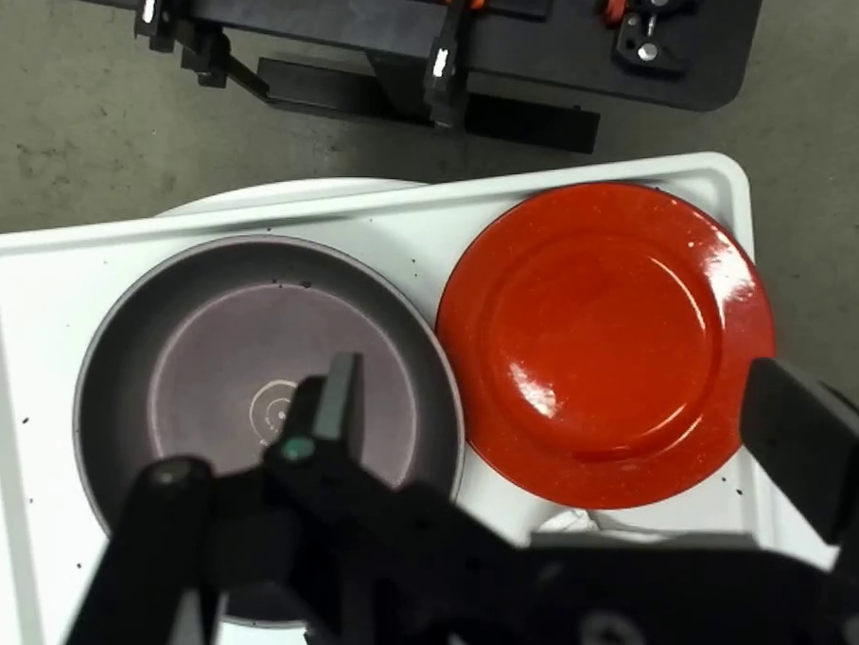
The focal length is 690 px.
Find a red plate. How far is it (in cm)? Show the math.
Location: (599, 337)
Edges: (564, 186), (657, 501)
Apparent size = sqrt((657 - 564)^2 + (501 - 186)^2) = 328 px
Real size: about 25.3 cm
Distance = focal length * real size / apparent size = 690 * 25.3 / 328 = 53.2 cm
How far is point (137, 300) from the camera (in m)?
0.54
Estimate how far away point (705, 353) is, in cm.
53.0
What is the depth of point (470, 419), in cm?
55.4
